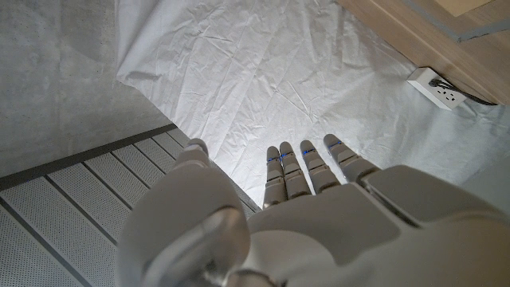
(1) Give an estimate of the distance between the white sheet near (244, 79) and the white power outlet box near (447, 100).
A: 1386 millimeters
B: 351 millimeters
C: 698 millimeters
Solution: C: 698 millimeters
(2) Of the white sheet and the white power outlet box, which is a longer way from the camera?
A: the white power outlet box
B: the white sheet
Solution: B: the white sheet
